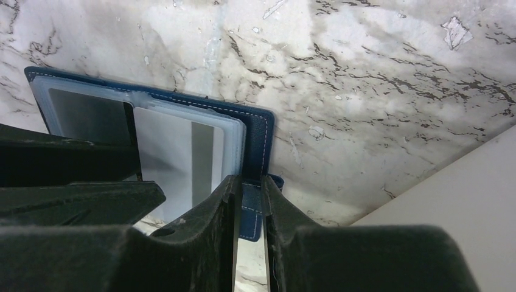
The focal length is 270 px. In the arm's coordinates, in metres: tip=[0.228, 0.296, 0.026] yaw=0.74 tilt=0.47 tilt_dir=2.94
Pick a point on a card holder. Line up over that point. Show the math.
Card holder: pixel (257, 118)
Where the gripper would land: (255, 171)
Offset right in the image: about 0.002 m
Offset up in the image: about 0.033 m
Image right, in the arm's axes = (cos(yaw), sin(yaw)) = (cos(0.74), sin(0.74)) = (0.738, 0.674)
Image up, in the arm's axes = (-sin(yaw), cos(yaw)) = (-0.674, 0.738)
Move = offset right * image right + offset up * image up = 0.002 * (0.738, 0.674) + 0.033 * (-0.674, 0.738) = (-0.021, 0.026) m
Goal = tip + move = (0.228, 0.296) + (-0.021, 0.026) = (0.207, 0.322) m
Distance to move = sqrt((-0.021)^2 + 0.026^2) = 0.033 m
Already lined up (within 0.02 m)? 0.033 >= 0.02, so no
